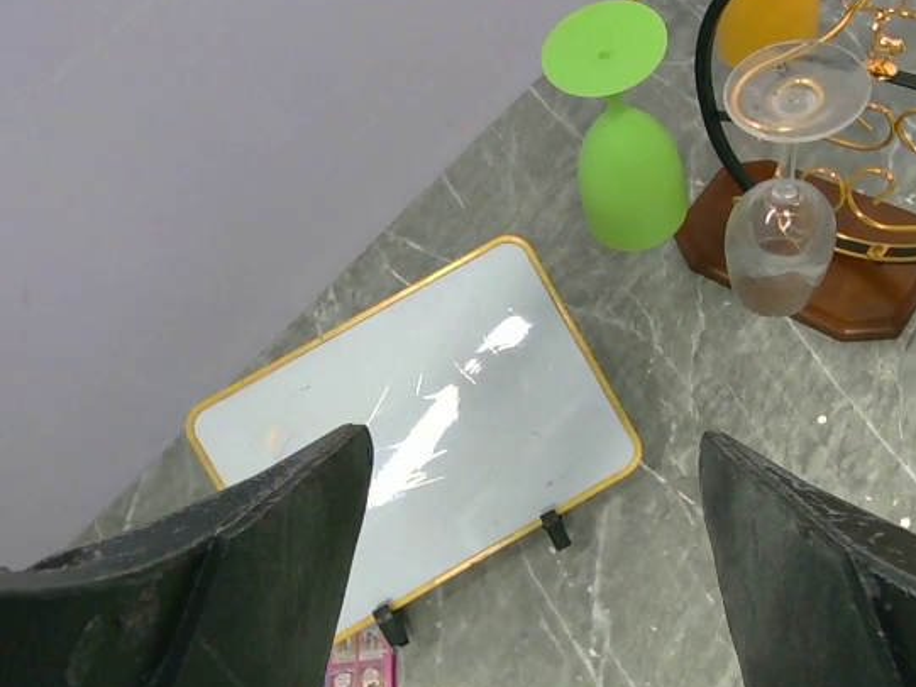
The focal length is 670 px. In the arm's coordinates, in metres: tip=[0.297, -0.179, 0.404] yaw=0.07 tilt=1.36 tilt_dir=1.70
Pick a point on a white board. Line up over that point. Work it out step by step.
White board: pixel (471, 378)
Spot straight below the gripper: (682, 627)
Offset right in the image ≈ -0.138 m
Offset up in the image ≈ 0.172 m
Image right, in the arm's axes = (cos(yaw), sin(yaw)) = (cos(0.07), sin(0.07)) = (0.998, 0.070)
Image up, in the arm's axes = (-sin(yaw), cos(yaw)) = (-0.070, 0.998)
Move = offset right · image right + offset up · image up = -0.138 · (0.998, 0.070) + 0.172 · (-0.070, 0.998) = (-0.150, 0.162) m
Goal = tip + move = (0.297, -0.179) + (-0.150, 0.162) = (0.147, -0.017) m
Length of the move = √((-0.150)² + 0.162²) = 0.221 m
Already lined up (within 0.02 m)? 0.221 ≥ 0.02, so no
